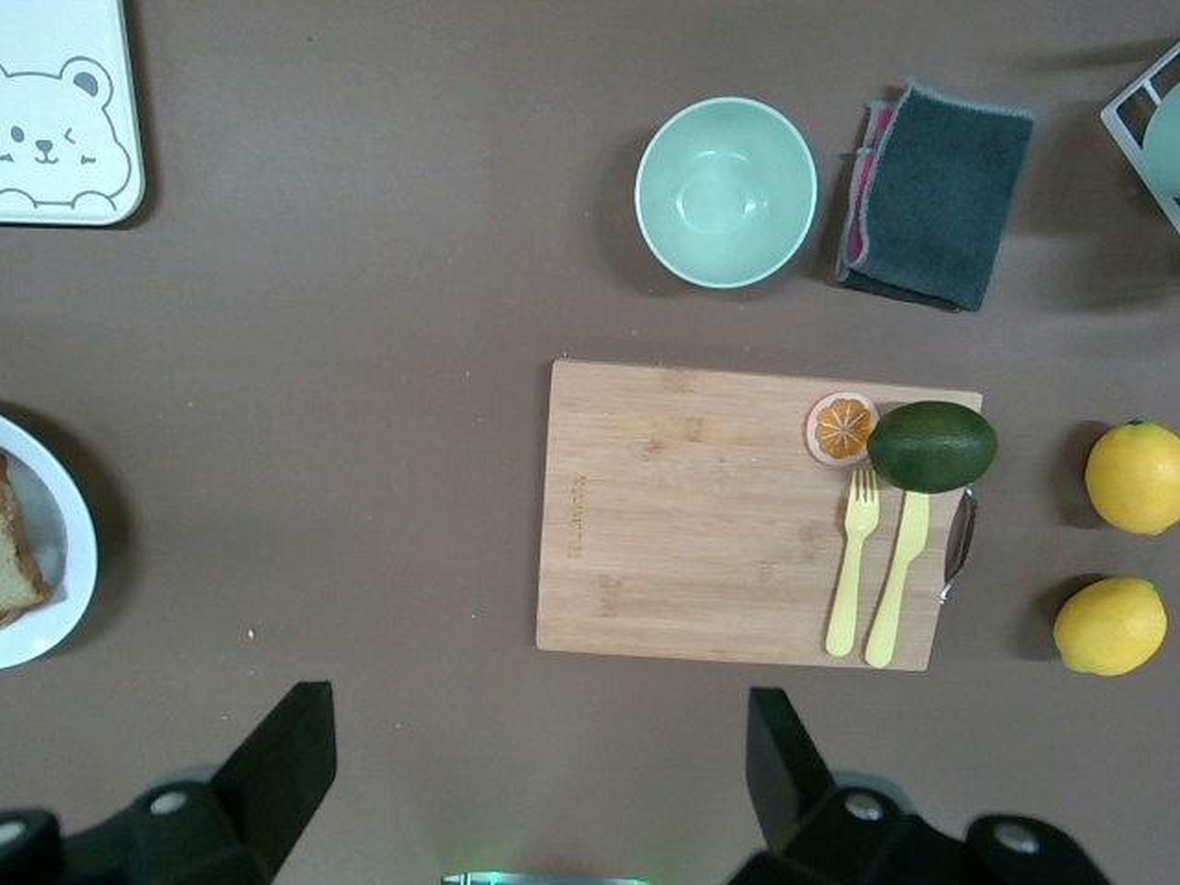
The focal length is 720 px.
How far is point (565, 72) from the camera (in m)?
0.498
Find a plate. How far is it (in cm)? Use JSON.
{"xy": [59, 526], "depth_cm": 55.8}
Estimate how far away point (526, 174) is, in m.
0.513
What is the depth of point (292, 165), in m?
0.510
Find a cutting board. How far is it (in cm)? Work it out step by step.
Location: (694, 520)
Endpoints: (746, 661), (767, 376)
Size in pixels = √((767 − 746)² + (661 − 376)²) = 286 px
Actual size ≈ 23.7 cm
Distance from the camera = focal length × actual size ÷ size in pixels = 720 × 23.7 ÷ 286 = 59.7 cm
